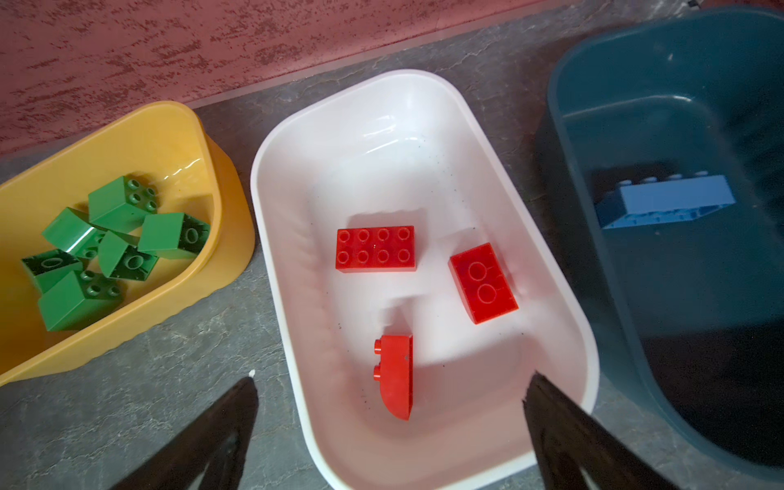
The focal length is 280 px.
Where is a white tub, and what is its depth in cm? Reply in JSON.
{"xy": [272, 177], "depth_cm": 21.3}
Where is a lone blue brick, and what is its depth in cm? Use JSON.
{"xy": [666, 201], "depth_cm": 18.3}
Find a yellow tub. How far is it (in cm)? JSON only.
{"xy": [221, 262], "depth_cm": 21.3}
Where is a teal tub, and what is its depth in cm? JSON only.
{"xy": [564, 128], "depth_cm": 17.4}
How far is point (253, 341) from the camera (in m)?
0.237
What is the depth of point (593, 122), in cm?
23.5
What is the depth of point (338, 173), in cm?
25.7
